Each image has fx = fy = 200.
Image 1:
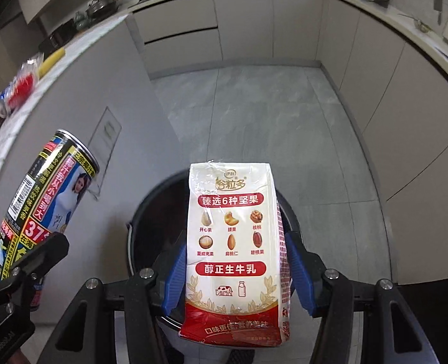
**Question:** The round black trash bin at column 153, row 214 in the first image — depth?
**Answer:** Maybe 29.9 centimeters.

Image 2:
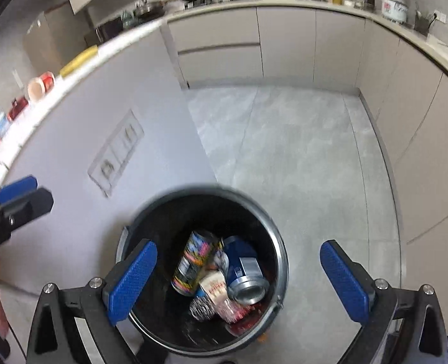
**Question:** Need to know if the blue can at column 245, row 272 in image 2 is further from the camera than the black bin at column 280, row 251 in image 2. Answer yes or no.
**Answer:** Yes.

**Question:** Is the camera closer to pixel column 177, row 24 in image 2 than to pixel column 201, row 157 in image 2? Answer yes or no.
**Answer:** No.

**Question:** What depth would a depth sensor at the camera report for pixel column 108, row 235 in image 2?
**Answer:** About 38.1 centimeters.

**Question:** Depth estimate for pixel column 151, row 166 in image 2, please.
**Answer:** The depth is 53.1 centimeters.

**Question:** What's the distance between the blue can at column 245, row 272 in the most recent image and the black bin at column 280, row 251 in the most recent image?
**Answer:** Close to 6.9 centimeters.

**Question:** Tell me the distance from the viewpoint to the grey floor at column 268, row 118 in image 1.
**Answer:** Somewhere near 121.8 centimeters.

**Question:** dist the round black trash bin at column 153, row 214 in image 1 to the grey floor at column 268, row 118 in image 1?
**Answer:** Looks like 110.6 centimeters.

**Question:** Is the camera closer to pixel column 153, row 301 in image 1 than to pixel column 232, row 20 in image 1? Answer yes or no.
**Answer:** Yes.

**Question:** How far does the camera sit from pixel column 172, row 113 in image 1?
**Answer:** Estimated at 137.5 centimeters.

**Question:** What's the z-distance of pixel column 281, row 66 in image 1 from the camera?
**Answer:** Its depth is about 150.1 centimeters.

